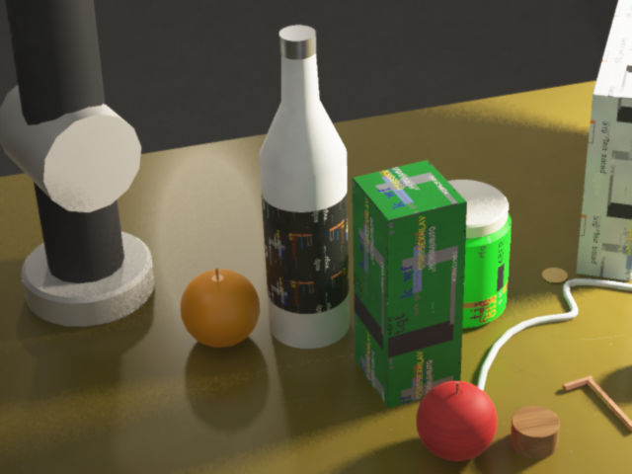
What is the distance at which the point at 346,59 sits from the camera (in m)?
3.325

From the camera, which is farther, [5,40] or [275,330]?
[5,40]

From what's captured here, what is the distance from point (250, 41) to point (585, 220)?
2.217 metres

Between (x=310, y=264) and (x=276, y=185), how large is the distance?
0.083 metres

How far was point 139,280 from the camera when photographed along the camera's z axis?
129.6 centimetres

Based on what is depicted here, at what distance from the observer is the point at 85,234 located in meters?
1.261

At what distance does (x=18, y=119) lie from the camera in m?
1.223

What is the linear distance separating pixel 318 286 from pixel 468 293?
0.140 m

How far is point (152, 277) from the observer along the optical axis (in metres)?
1.328

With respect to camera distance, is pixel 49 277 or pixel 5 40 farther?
pixel 5 40

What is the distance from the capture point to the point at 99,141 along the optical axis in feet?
3.942

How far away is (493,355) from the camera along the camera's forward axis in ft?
4.029

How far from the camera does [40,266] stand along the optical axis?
1316 mm

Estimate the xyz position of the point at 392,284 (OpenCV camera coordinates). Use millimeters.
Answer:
(62, 39, 1107)

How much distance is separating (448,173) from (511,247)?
157 mm

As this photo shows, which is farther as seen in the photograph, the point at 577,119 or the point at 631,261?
the point at 577,119

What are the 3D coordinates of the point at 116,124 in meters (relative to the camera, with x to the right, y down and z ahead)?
(-0.178, -0.100, 1.204)
